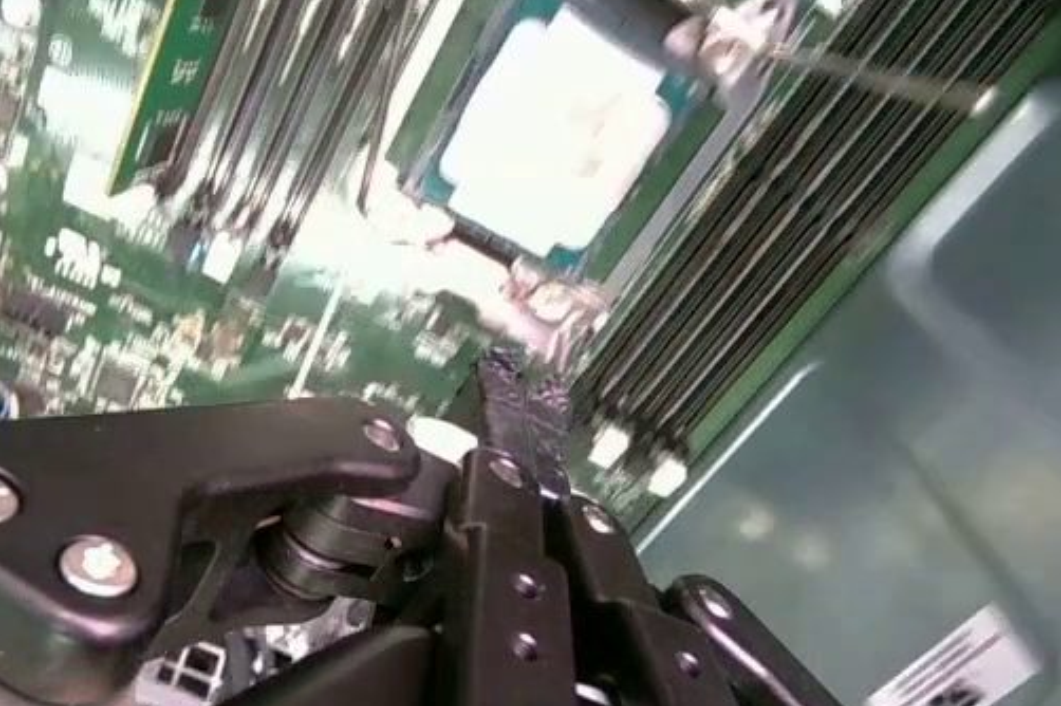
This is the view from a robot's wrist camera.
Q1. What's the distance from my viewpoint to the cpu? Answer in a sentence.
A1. It's 19.5 centimeters away.

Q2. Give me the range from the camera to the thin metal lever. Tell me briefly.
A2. Looks like 19.0 centimeters.

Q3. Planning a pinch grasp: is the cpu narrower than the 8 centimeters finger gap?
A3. Yes.

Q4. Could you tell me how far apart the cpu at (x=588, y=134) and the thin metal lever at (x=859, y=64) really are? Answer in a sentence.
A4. My estimate is 6.3 centimeters.

